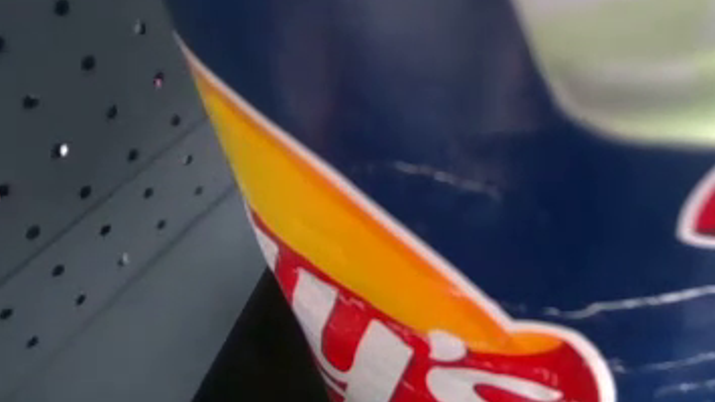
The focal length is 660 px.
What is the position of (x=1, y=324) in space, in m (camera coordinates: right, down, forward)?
(-0.137, 0.048, 0.273)

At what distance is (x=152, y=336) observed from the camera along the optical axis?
0.318m

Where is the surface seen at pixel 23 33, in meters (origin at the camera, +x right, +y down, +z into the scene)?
(-0.107, -0.054, 0.225)

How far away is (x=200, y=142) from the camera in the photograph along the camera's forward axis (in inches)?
12.58

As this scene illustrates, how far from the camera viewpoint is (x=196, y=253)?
0.339 metres

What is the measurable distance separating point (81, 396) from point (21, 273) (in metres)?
0.067

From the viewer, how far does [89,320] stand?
0.312m

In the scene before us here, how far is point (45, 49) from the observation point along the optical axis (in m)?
0.234

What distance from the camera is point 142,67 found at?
0.887 feet

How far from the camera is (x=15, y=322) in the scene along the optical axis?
0.278 m

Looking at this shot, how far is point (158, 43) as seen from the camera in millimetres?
271

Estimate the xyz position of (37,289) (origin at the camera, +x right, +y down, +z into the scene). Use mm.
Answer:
(-127, 35, 280)

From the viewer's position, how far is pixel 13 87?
9.10 inches
